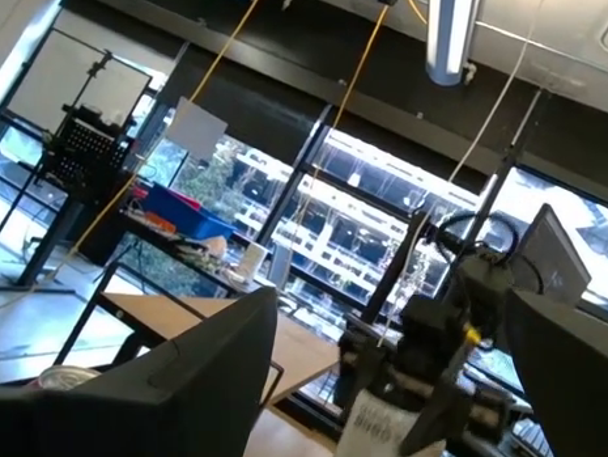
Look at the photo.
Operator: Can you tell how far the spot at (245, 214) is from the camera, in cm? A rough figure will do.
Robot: roughly 371 centimetres
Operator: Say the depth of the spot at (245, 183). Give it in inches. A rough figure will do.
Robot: roughly 147 inches
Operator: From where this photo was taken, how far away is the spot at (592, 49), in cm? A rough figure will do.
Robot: roughly 256 centimetres
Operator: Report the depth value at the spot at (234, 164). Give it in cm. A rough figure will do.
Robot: roughly 377 centimetres
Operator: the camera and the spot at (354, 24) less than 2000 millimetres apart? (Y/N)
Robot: N
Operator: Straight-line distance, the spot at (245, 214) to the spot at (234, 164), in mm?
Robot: roughly 450 millimetres
